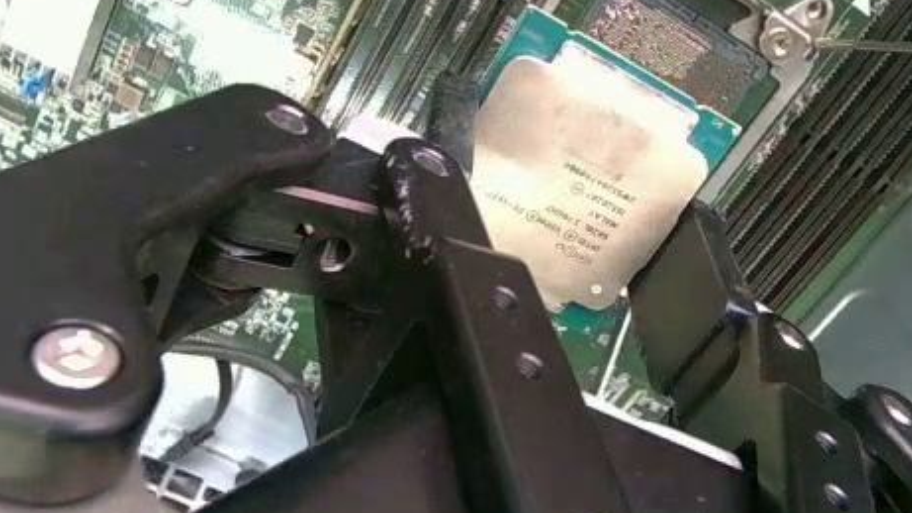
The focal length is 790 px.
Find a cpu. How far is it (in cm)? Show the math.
Location: (604, 187)
Opposite edges: (480, 113), (667, 231)
Size in the image = √((667 - 480)² + (231 - 113)²) = 221 px
True size ≈ 4.2 cm
Distance from the camera = focal length × true size / size in the image = 790 × 4.2 / 221 = 15.0 cm
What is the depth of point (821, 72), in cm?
22.2
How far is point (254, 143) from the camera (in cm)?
9.5
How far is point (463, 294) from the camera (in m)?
0.08
